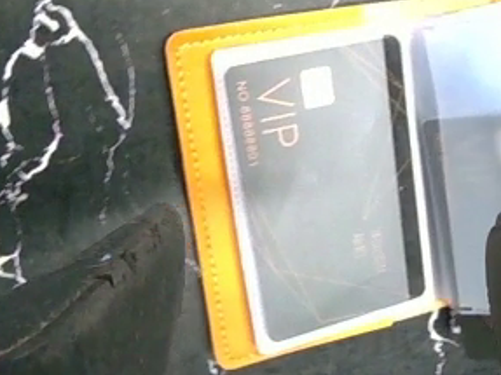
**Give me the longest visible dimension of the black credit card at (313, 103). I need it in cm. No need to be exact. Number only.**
9

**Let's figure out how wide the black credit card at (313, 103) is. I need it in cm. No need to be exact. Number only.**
5

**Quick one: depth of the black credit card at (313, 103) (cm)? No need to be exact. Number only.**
22

